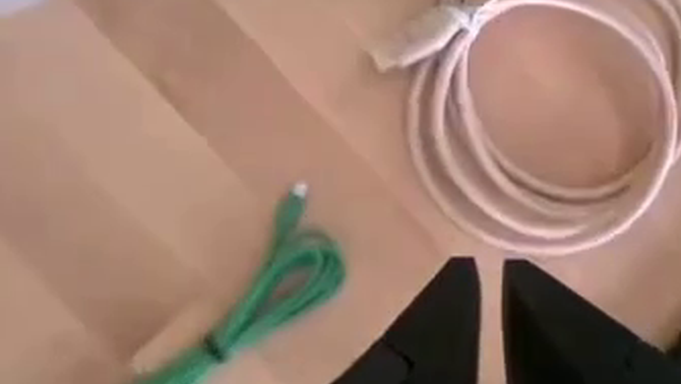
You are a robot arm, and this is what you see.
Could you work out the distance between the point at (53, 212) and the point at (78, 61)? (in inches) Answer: 2.7in.
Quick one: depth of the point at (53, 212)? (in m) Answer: 0.313m.
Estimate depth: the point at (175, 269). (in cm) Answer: 31.7cm.
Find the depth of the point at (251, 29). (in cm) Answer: 32.0cm.
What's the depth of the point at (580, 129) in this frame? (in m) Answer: 0.335m.
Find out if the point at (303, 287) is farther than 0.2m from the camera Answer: Yes.
